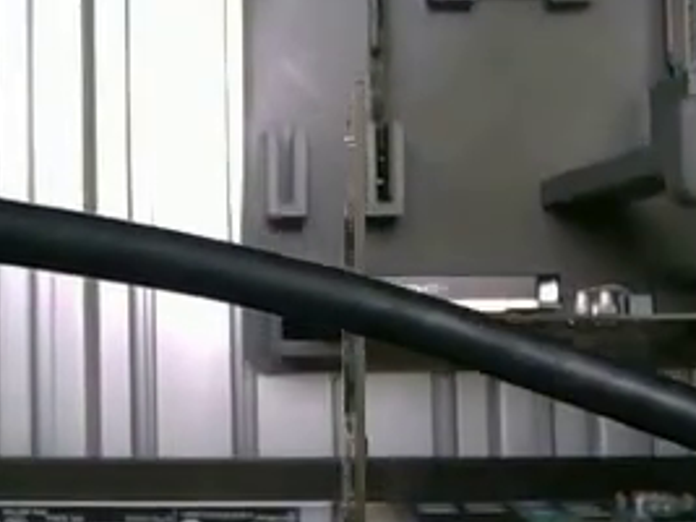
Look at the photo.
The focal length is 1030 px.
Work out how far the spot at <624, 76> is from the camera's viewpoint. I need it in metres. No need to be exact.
0.41 metres

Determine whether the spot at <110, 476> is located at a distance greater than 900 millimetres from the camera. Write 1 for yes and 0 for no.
0

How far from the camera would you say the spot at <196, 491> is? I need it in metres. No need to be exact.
0.39 metres

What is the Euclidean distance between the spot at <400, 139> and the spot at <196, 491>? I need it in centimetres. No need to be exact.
15 centimetres

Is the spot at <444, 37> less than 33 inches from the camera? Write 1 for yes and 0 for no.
1

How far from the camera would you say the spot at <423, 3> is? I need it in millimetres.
408 millimetres

